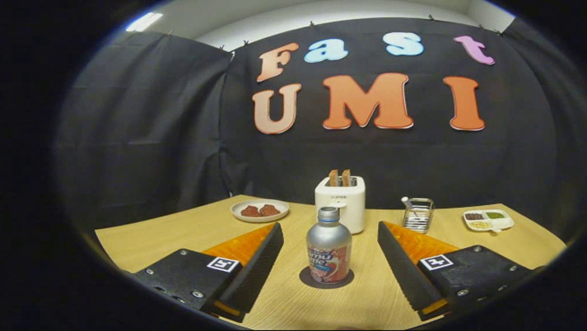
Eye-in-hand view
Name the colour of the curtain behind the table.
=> Black.
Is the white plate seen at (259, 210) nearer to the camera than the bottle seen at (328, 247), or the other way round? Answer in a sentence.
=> The bottle is closer.
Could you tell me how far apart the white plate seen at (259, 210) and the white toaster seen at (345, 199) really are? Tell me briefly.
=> Best guess: 0.366 metres.
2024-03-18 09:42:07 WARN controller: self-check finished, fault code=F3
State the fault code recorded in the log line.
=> The fault code recorded is F3.
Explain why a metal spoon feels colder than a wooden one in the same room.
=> Metal conducts heat away from your hand faster than wood does.
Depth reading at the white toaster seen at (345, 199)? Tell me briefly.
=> 0.464 metres from the camera.
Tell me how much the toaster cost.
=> Can't tell from the photo.
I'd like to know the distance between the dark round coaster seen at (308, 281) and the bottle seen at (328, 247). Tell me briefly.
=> Around 0.120 metres.
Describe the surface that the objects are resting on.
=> They are resting on a light wooden table.
